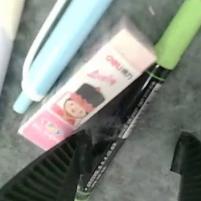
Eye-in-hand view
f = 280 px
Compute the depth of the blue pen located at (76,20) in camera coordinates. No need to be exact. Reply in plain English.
The blue pen located at (76,20) lies at roughly 10 cm from the camera.
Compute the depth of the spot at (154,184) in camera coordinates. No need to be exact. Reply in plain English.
The spot at (154,184) lies at roughly 14 cm from the camera.
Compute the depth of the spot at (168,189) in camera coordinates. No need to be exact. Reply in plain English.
The spot at (168,189) lies at roughly 14 cm from the camera.
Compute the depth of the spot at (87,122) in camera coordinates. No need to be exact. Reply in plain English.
The spot at (87,122) lies at roughly 12 cm from the camera.
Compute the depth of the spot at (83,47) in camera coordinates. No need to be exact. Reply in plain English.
The spot at (83,47) lies at roughly 11 cm from the camera.
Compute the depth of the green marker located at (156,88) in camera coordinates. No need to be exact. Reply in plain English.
The green marker located at (156,88) lies at roughly 11 cm from the camera.
